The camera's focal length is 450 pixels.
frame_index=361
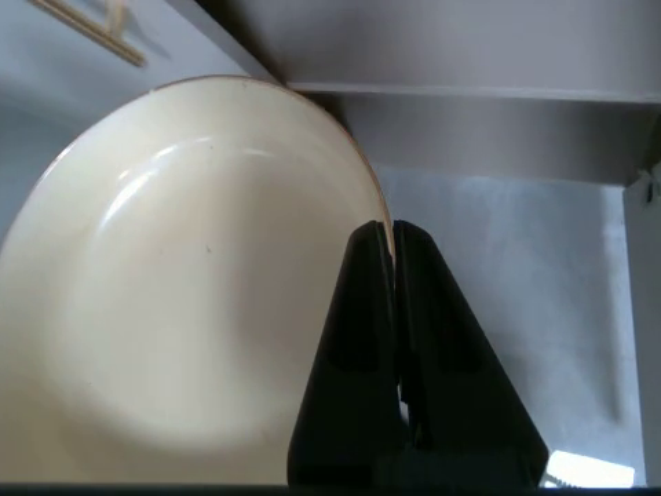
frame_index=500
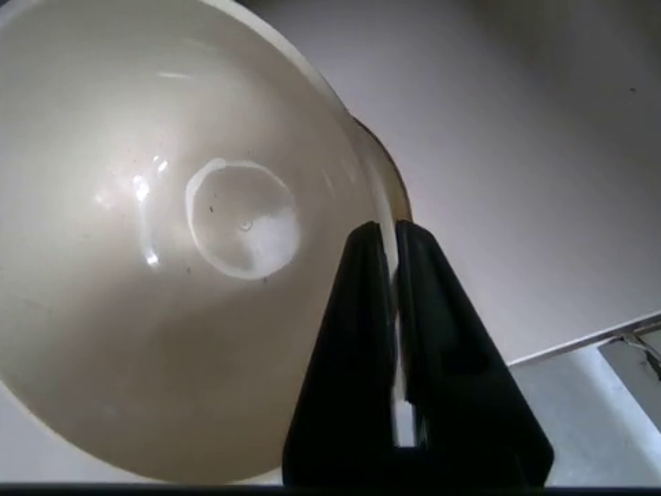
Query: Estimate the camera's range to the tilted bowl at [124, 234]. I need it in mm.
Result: 176 mm
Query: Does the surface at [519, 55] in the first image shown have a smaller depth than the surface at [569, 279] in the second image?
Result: nope
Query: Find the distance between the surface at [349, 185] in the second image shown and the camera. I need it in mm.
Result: 145 mm
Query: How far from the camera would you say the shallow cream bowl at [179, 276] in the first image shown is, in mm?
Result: 173 mm
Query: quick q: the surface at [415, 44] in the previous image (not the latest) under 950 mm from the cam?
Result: yep
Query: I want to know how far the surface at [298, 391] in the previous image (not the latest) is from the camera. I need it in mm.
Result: 153 mm
